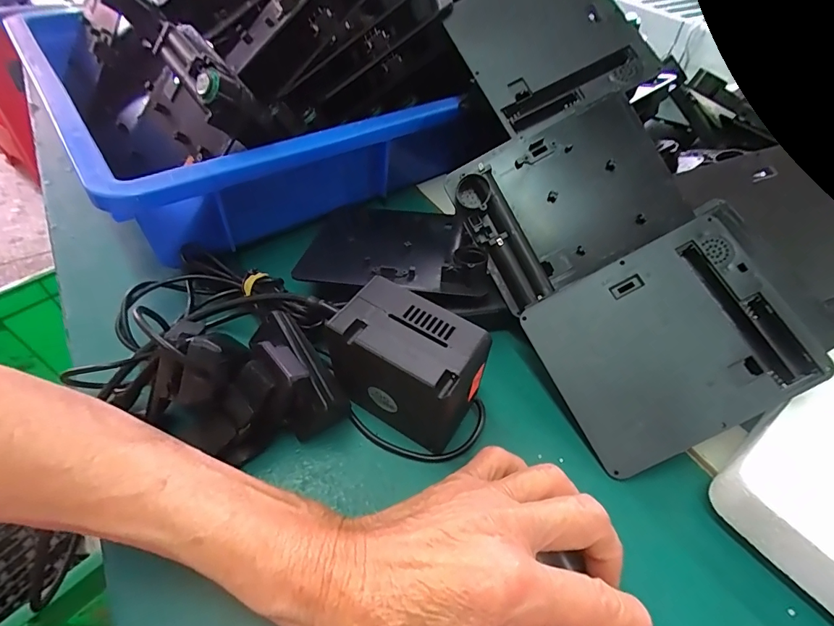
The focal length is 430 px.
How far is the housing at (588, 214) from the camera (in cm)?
28.9
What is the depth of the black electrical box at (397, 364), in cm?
24.2
